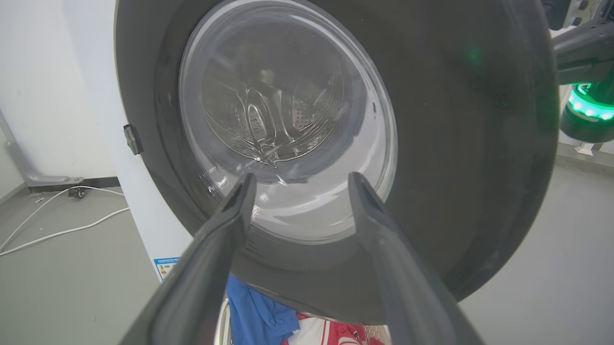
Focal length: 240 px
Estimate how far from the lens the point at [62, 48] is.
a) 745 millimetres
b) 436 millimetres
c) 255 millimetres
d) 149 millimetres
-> a
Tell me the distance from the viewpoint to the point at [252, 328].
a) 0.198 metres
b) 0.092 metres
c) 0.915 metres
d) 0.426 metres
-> d
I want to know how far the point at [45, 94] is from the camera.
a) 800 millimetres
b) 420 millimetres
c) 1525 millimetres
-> a
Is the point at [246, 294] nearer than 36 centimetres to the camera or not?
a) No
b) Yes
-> a
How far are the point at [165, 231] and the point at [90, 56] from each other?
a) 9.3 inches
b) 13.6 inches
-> b
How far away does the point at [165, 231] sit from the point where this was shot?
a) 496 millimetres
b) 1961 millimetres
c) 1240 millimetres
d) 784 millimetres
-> a
